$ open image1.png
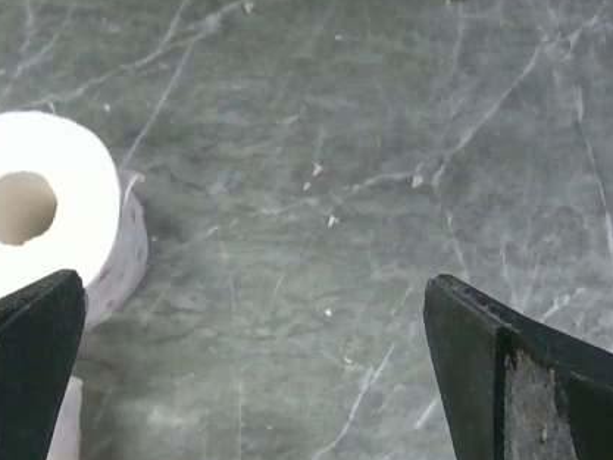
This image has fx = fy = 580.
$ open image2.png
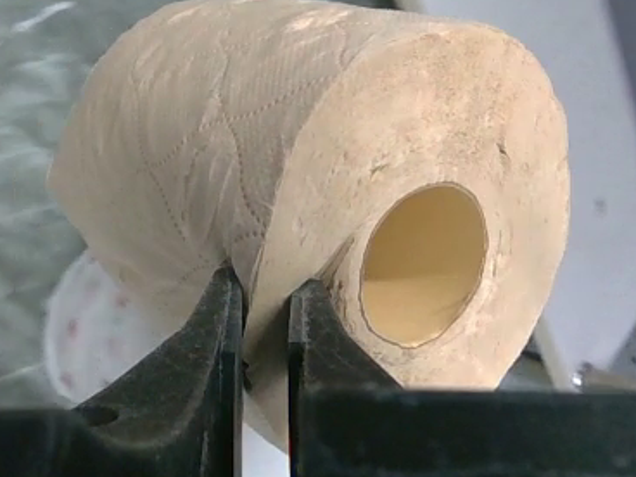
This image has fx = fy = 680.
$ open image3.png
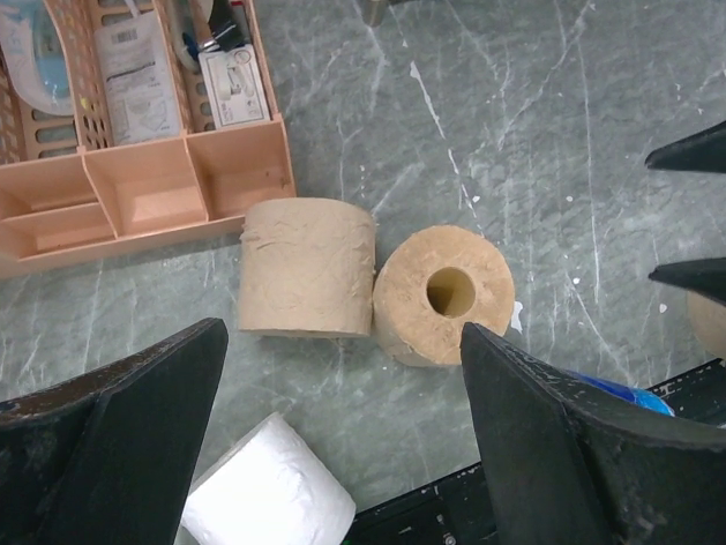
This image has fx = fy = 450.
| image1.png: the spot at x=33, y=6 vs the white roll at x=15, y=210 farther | spot at x=33, y=6 |
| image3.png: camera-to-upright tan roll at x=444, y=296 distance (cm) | 40.3 |
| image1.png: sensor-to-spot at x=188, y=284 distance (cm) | 40.4 |
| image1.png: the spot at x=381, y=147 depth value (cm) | 45.0 |
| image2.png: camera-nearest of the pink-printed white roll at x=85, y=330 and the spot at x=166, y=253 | spot at x=166, y=253 |
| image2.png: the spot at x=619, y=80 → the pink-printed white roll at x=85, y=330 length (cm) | 45.3 |
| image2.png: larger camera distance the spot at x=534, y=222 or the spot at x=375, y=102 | spot at x=534, y=222 |
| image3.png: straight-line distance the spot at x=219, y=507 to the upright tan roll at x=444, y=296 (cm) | 24.3 |
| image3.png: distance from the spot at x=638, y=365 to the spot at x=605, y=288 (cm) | 9.0 |
